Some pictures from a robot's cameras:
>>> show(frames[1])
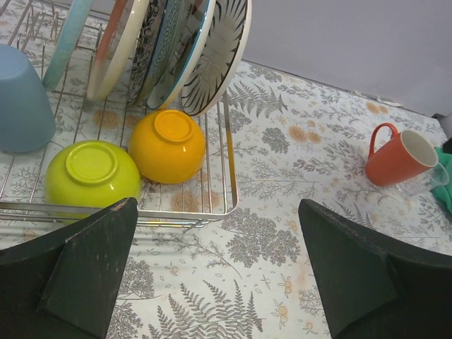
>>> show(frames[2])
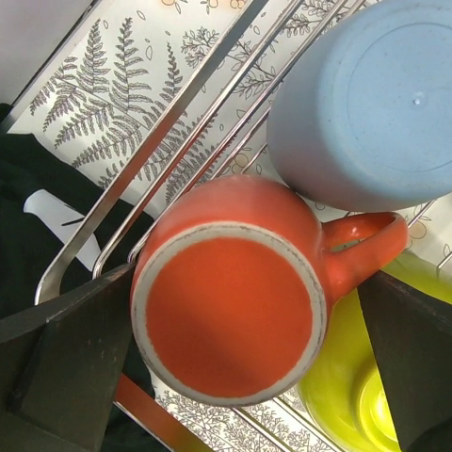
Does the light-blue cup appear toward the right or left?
right
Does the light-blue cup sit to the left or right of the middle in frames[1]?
left
